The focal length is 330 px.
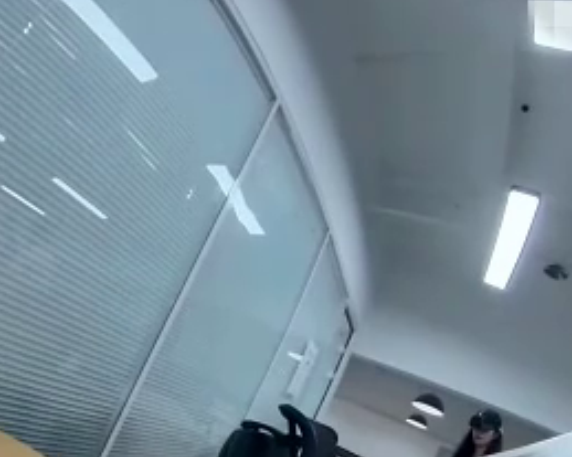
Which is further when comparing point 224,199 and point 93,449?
point 224,199

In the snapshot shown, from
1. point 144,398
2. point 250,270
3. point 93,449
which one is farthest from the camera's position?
point 250,270

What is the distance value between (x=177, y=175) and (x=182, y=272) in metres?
0.37

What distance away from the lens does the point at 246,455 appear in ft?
1.82

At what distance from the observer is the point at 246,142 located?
1.57 m

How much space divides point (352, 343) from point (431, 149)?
2342 millimetres

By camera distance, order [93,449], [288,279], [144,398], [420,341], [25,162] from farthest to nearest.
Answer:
[420,341]
[288,279]
[144,398]
[93,449]
[25,162]

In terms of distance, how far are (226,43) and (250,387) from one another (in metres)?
1.81

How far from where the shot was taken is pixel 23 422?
649 mm

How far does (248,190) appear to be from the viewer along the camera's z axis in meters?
1.61

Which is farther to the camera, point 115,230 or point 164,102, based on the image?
point 164,102

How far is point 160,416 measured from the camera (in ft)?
3.94

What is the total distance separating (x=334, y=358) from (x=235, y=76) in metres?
3.10

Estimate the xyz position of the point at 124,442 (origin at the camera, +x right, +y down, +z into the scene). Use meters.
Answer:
(-0.607, 0.836, 1.025)

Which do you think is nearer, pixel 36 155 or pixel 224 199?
pixel 36 155

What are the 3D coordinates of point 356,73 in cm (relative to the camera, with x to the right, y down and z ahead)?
(55.0, -114.3, 266.6)

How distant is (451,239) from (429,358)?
1.50 meters

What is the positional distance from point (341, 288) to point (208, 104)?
2.27 metres

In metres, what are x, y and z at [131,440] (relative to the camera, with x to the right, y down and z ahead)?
(-0.589, 0.840, 1.052)

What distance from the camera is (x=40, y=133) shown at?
737mm

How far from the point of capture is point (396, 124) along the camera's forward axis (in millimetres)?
3045

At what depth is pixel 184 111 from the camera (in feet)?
3.96

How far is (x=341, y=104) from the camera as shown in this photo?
252.2 cm
